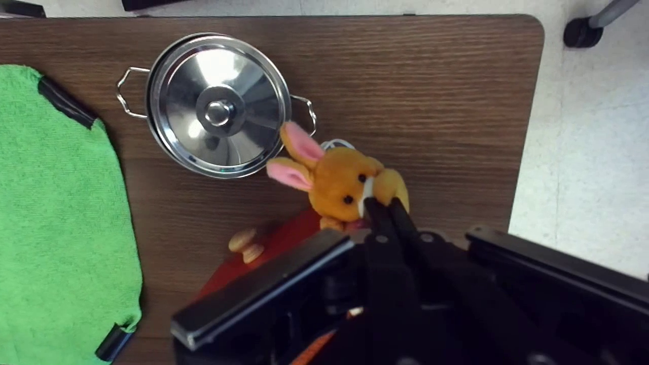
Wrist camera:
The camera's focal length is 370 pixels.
lens-to-toy at (340, 183) distance: 17 centimetres
point (143, 230) depth from viewpoint: 33 centimetres
lens-to-point (228, 113) distance: 26 centimetres
more distant of point (319, 241) / point (475, 299): Point (319, 241)
camera-to-point (475, 49) distance: 27 centimetres
